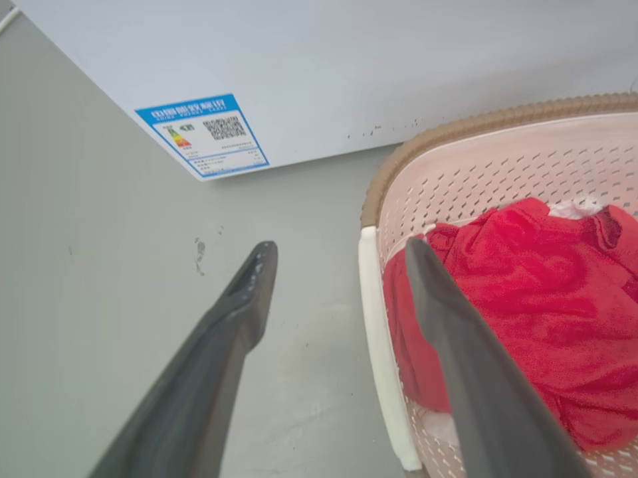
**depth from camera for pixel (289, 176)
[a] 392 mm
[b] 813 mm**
a

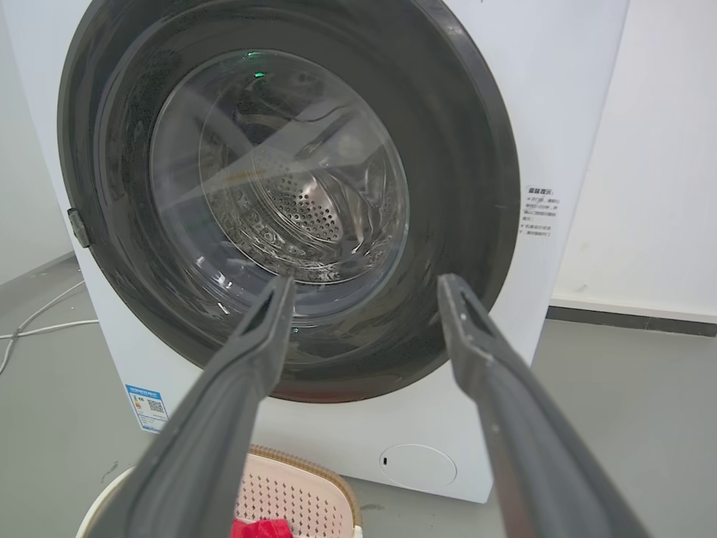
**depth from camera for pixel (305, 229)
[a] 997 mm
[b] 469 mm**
b

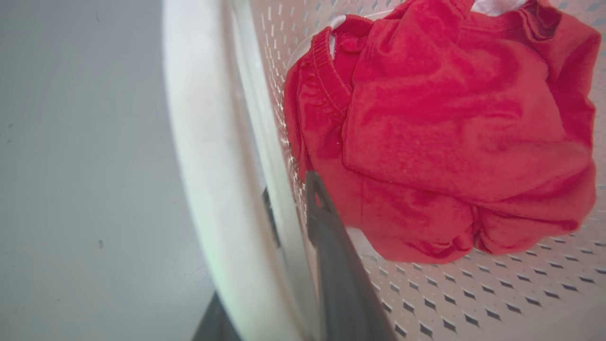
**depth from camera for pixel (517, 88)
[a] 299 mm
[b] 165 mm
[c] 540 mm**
b

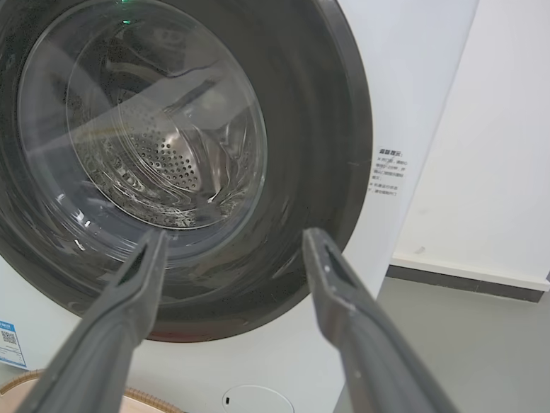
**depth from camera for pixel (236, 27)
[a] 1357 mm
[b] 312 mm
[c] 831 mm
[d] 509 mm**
b

